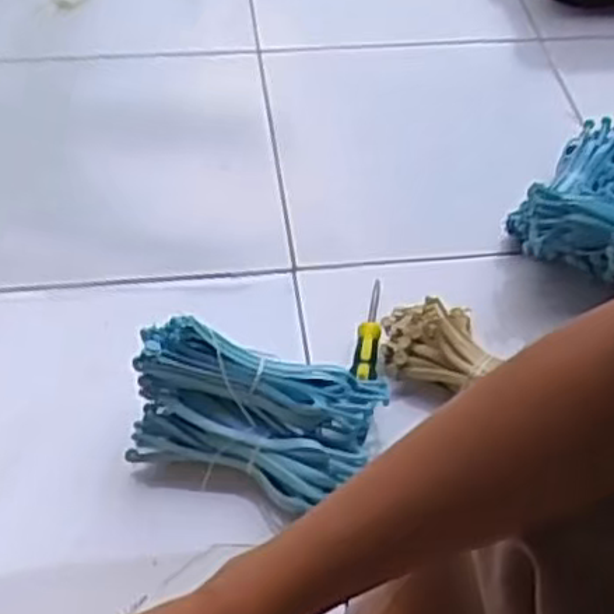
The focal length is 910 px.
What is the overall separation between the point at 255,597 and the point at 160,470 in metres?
0.449

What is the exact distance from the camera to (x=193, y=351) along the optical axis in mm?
762

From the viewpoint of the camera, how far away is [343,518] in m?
0.377

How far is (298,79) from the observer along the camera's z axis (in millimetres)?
1220

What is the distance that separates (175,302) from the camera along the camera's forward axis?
1.005 meters

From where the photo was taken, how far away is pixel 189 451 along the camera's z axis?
0.789 metres

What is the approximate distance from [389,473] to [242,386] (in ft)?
1.319

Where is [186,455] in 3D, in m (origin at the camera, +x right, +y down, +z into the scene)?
(-0.104, 0.129, 0.792)

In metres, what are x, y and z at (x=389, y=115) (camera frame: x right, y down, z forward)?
(0.124, -0.288, 1.365)

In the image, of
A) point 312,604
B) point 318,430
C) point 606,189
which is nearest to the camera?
point 312,604

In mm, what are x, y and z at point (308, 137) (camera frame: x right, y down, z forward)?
(2, -252, 1357)

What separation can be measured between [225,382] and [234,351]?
2.7cm

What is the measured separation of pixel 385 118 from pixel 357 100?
76 mm

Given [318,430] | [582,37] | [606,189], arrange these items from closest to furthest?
[318,430], [606,189], [582,37]

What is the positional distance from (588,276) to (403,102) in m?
0.501

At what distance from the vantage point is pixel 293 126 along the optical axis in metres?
1.323

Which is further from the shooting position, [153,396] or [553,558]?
[153,396]

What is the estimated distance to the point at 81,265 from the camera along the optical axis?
5.520 ft

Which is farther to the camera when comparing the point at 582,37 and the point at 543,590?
the point at 582,37

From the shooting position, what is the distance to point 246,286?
98.8 centimetres

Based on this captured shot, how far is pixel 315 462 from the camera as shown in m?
0.761

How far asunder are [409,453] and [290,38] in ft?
3.937
